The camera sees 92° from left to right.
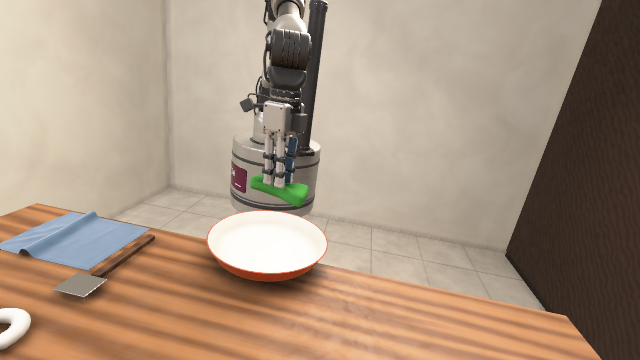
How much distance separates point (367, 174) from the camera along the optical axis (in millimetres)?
2688

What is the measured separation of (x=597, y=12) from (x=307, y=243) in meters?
2.560

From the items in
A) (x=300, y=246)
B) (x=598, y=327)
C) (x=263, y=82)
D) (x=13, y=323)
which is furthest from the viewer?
(x=598, y=327)

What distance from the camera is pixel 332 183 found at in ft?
9.073

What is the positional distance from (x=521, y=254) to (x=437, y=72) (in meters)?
1.551

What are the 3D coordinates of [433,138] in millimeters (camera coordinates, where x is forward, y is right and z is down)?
(2507, 919, -336)

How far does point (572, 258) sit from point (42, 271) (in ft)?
8.038

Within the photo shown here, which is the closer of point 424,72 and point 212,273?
point 212,273

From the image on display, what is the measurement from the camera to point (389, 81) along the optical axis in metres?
2.429

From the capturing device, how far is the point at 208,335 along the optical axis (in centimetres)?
55.3

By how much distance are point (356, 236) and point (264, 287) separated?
199.8cm

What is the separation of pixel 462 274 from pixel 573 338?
5.716 feet

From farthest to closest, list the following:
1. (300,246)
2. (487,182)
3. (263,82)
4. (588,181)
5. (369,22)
(487,182) > (369,22) > (588,181) > (263,82) > (300,246)

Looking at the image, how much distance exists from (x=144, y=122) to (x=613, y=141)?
3.189 m

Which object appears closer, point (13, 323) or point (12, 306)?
point (13, 323)

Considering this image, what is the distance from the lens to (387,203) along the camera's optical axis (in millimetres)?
2740

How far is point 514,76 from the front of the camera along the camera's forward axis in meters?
2.280

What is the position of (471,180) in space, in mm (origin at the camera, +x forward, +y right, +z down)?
(2560, 1253, 4)

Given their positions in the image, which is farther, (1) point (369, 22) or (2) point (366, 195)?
(2) point (366, 195)

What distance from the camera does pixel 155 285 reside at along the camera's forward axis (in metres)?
0.652

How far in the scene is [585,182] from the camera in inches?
73.87

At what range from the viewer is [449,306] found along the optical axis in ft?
2.348

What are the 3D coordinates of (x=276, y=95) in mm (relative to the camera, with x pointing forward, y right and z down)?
(603, -85, -165)
